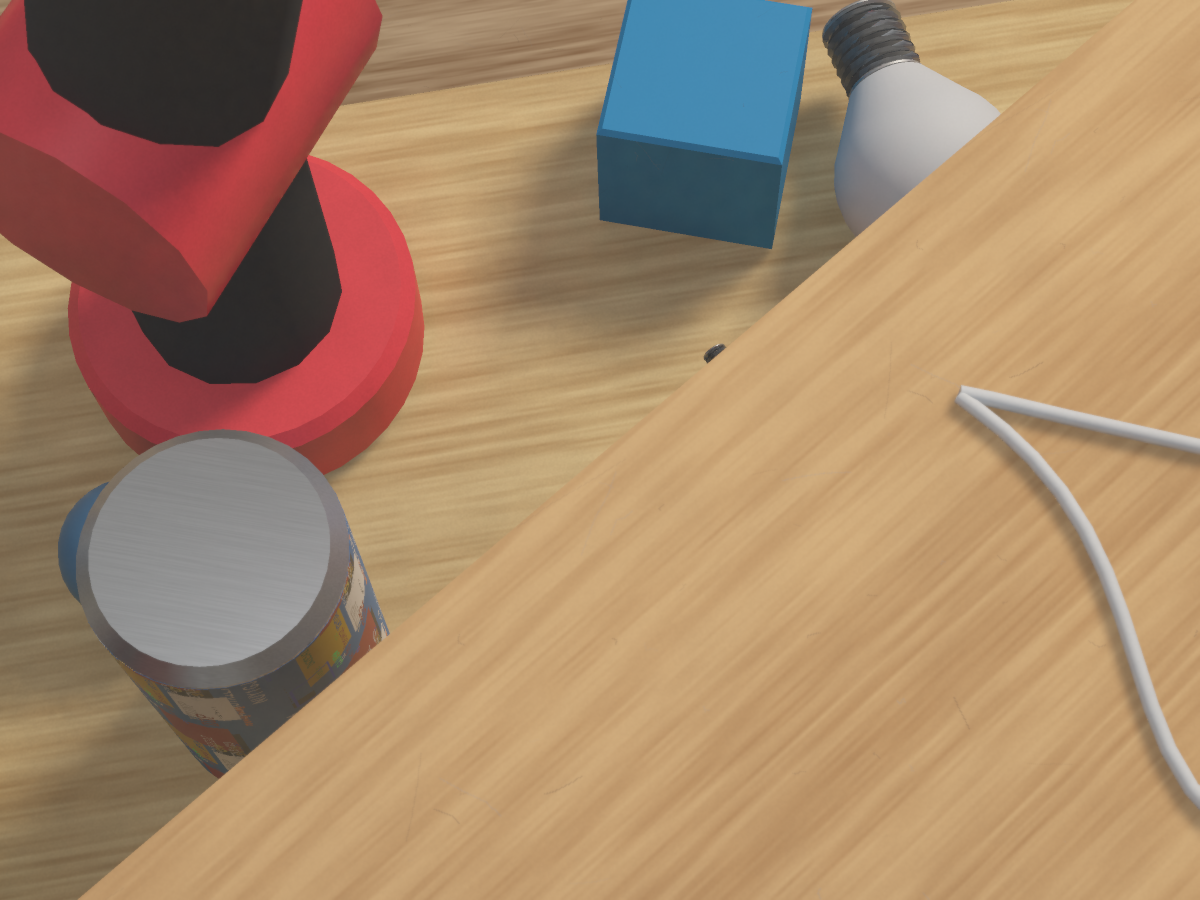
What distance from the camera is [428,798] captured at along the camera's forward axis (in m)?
0.401

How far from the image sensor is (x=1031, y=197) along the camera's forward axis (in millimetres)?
448

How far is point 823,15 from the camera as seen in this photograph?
1.670 metres

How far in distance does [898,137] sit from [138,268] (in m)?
0.233

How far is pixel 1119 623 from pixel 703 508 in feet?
0.277

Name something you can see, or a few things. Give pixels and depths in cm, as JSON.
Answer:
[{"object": "block", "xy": [702, 117], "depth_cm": 62.0}]

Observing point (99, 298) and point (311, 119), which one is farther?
point (99, 298)

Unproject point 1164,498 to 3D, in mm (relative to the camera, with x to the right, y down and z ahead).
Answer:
(113, 10, 421)

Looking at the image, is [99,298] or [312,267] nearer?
[312,267]

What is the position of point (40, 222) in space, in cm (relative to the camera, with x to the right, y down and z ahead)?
(-13.7, -5.6, 51.3)

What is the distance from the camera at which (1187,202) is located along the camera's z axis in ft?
1.465

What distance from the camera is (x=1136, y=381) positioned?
43.1 centimetres

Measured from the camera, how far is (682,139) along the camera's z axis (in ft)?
2.025

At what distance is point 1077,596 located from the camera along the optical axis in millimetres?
414

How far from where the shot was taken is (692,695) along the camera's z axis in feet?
1.338

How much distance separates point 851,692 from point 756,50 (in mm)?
277

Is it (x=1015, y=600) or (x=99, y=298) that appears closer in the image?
(x=1015, y=600)

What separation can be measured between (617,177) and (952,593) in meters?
0.261
